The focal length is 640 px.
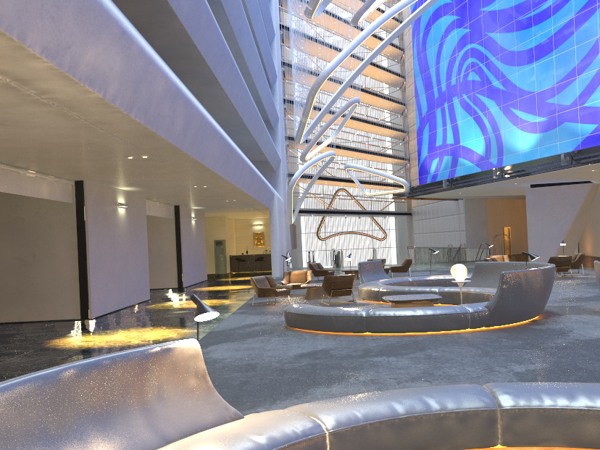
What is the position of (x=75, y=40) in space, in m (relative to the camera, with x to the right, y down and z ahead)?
(-2.22, -1.83, 6.47)

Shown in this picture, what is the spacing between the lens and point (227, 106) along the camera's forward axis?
77.2 feet

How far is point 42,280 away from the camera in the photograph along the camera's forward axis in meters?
16.0

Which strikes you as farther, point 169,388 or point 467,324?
point 467,324

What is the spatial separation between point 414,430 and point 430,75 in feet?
122

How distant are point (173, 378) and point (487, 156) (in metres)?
31.5

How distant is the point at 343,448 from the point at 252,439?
2.34 ft

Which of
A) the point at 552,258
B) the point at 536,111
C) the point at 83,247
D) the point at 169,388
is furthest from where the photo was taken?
the point at 536,111

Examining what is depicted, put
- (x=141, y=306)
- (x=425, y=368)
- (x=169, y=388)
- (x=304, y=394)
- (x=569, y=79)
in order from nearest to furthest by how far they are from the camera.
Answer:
(x=169, y=388)
(x=304, y=394)
(x=425, y=368)
(x=141, y=306)
(x=569, y=79)

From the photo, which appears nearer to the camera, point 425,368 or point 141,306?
point 425,368

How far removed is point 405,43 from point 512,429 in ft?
193

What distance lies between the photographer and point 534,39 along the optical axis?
2952 centimetres

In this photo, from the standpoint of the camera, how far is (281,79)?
144ft

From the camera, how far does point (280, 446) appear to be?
409cm

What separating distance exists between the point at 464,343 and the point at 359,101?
71.9ft

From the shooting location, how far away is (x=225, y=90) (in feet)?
59.4

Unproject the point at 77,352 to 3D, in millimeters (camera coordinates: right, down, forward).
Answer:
(-3687, 2121, 10744)

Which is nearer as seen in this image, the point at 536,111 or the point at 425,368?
the point at 425,368

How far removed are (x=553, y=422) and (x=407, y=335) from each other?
20.0 ft

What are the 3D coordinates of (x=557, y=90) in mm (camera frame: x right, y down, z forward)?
(11337, -5897, 28055)

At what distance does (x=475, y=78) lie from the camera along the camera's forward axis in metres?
34.6

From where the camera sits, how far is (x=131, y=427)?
399cm

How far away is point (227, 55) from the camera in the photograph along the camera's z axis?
16831 mm
